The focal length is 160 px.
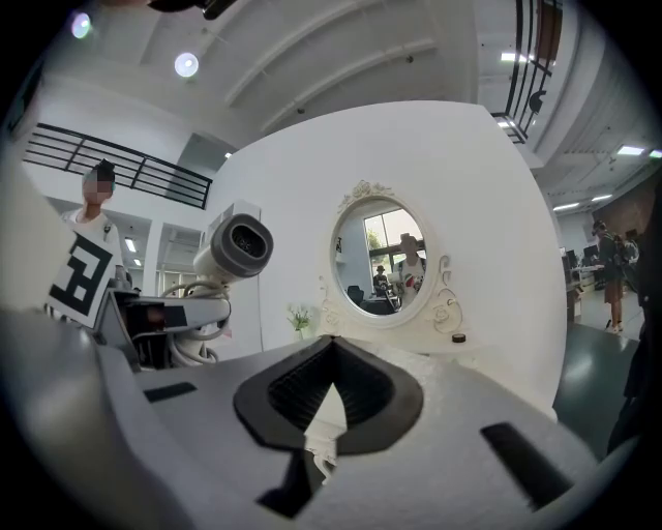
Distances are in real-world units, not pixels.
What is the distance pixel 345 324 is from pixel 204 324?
68.4 cm

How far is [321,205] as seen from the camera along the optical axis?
3.056ft

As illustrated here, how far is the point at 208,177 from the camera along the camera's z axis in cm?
297.2

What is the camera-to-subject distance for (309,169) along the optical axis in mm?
1037

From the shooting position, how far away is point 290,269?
101.2cm

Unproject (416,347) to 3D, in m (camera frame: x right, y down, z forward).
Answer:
(0.343, 0.352, 0.552)

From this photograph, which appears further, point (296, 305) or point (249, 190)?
point (249, 190)

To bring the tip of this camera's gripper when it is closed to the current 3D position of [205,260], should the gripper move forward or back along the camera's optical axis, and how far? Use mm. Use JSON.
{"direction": "forward", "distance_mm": 45}

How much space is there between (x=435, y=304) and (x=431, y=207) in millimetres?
407

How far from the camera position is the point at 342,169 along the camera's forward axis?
0.875 metres

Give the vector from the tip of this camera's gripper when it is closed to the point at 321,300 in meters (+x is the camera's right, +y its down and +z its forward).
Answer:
(-0.057, 0.156, 0.717)

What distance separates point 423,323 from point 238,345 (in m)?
1.217

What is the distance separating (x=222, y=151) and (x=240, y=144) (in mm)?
583

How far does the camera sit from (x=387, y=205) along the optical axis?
28.21 inches

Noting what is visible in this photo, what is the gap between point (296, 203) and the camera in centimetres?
106.0

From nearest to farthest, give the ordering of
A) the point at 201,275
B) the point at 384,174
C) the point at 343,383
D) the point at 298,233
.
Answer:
the point at 343,383, the point at 201,275, the point at 384,174, the point at 298,233

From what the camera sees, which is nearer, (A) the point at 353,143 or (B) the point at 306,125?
(A) the point at 353,143

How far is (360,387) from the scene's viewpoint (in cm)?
7.4

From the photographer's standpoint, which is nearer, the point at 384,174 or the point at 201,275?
the point at 201,275

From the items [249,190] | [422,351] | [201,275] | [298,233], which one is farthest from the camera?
[249,190]

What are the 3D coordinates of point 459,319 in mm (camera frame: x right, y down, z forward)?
(487, 221, 483)

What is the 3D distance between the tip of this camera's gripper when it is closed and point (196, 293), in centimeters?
15.2

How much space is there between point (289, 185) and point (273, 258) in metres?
0.583

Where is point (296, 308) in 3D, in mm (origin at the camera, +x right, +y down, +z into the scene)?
(-185, 238, 758)

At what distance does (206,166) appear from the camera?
3.199 m

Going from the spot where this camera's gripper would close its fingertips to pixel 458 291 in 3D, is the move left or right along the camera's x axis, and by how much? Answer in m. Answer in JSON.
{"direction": "right", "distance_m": 0.491}
